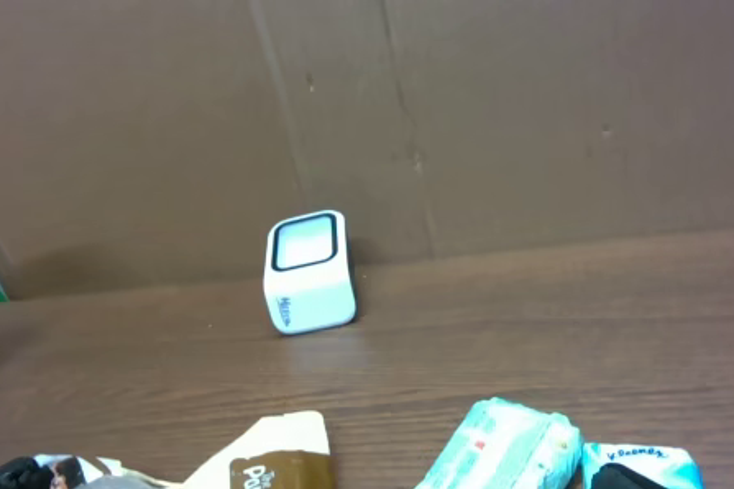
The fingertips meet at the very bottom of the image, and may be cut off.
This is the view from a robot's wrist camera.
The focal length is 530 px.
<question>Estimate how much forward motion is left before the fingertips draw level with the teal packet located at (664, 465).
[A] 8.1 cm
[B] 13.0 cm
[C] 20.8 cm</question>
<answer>[B] 13.0 cm</answer>
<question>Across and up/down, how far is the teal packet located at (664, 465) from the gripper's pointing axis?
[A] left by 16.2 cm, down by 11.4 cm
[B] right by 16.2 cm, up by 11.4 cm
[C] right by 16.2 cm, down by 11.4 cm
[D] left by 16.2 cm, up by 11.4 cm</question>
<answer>[C] right by 16.2 cm, down by 11.4 cm</answer>
